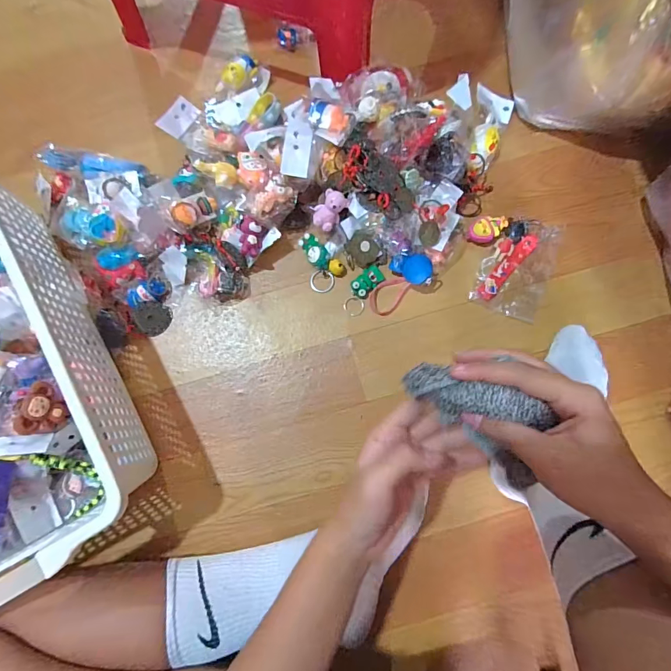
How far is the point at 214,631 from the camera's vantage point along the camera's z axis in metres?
0.37

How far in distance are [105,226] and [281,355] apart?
0.24 meters

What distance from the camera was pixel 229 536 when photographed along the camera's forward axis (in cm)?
45.3

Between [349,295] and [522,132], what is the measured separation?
32.0 centimetres

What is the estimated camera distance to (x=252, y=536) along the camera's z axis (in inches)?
17.88

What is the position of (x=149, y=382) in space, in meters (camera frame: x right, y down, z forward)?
(-0.228, 0.058, 0.474)

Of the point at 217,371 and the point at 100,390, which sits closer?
the point at 100,390

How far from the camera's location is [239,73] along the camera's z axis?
0.49 m

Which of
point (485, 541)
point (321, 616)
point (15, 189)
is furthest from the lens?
point (15, 189)

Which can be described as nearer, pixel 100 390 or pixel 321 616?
pixel 321 616

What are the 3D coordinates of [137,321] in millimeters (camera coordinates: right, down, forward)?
(-241, -17, 472)

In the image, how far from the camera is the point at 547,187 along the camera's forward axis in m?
0.51

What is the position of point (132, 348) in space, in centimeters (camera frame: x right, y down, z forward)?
(-24.9, 1.6, 47.5)

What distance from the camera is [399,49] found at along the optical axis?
533 mm

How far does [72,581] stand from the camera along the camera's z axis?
1.245 ft

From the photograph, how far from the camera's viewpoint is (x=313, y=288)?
49.4cm

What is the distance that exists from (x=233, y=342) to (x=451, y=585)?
376 mm

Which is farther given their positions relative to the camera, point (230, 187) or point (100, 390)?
point (230, 187)

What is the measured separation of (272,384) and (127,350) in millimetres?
183

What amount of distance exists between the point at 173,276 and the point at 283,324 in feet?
0.49

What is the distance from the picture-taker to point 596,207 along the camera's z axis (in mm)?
505

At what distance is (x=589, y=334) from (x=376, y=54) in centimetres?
46.0

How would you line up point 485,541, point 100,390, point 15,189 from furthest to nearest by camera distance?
point 15,189
point 485,541
point 100,390
